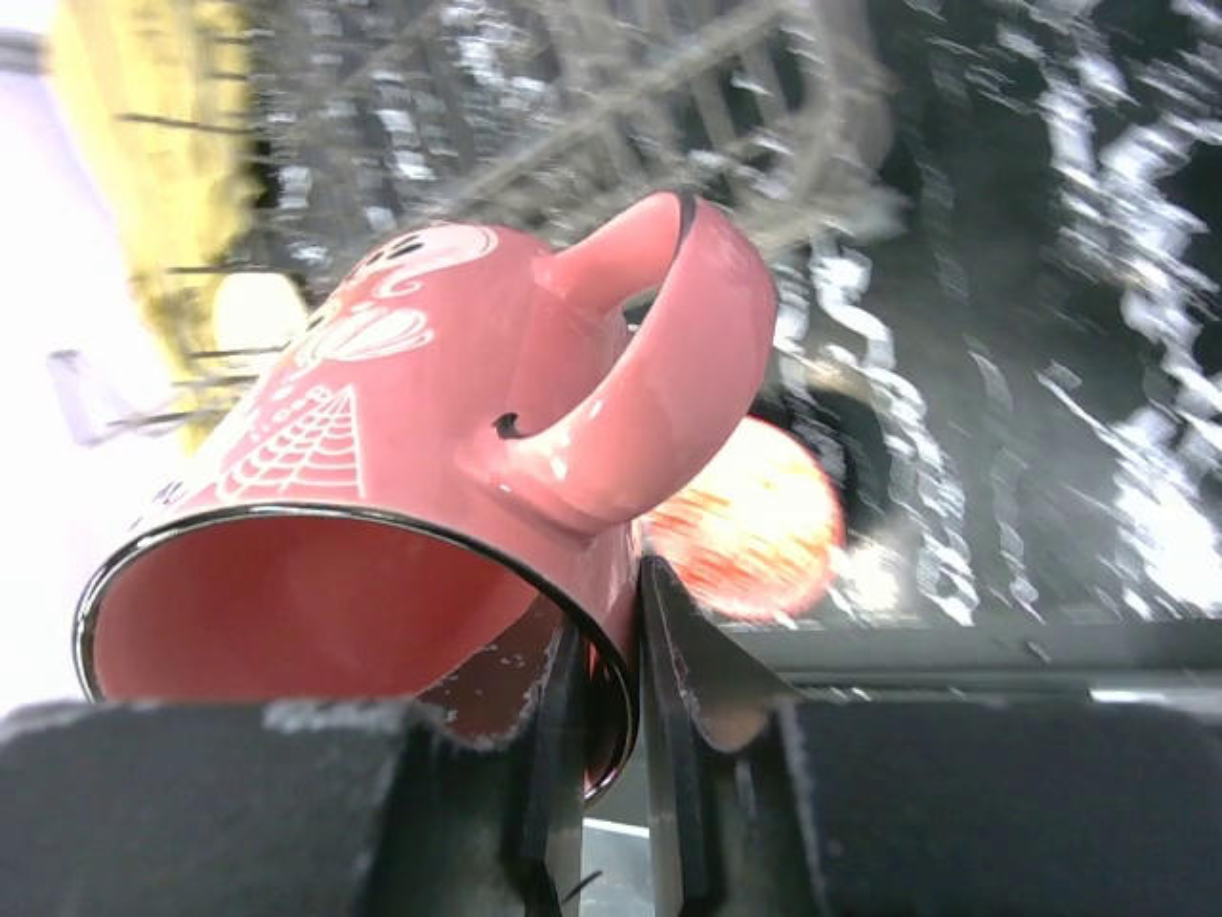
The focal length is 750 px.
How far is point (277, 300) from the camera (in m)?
0.70
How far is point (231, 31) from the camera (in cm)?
65.4
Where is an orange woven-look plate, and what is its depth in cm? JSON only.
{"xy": [749, 535], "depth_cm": 41.2}
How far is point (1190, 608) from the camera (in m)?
0.35
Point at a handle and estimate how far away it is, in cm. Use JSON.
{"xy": [669, 405], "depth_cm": 9.6}
